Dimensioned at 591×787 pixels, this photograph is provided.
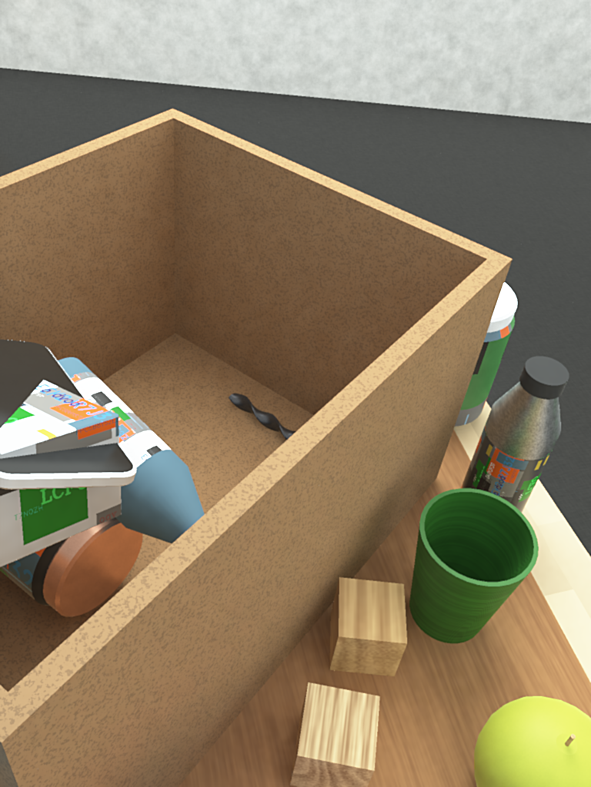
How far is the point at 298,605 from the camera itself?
48.0 centimetres

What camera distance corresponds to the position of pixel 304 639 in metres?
0.532

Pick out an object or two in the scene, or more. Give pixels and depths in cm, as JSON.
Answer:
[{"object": "bottle", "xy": [519, 433], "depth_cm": 53.8}, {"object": "cup", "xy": [474, 552], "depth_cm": 55.4}]

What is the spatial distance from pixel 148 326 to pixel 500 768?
46.4cm

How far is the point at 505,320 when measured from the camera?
62.4 cm

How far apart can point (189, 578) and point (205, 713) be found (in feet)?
0.494

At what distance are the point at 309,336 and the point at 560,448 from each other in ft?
4.470

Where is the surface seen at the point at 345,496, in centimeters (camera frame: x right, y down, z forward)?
(2.9, 6.0, 44.9)

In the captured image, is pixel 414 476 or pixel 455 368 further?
pixel 414 476

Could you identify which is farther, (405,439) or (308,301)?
(308,301)

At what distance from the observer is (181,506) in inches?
18.61

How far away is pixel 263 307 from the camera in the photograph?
2.153 ft

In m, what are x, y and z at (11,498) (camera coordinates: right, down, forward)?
(-0.137, 0.051, 0.374)

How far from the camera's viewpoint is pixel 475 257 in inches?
19.88

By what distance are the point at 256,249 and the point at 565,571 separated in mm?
351

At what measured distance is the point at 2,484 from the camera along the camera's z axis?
0.354m

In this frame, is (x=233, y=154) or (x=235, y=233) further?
(x=235, y=233)

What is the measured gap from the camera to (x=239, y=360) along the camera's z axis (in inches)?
28.09
